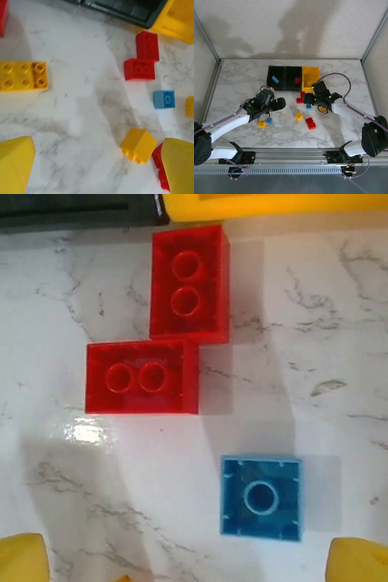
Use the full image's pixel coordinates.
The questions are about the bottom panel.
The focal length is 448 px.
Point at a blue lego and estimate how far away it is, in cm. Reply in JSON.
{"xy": [260, 497], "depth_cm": 17.7}
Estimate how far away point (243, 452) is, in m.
0.199
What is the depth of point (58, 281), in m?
0.239
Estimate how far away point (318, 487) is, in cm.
18.8
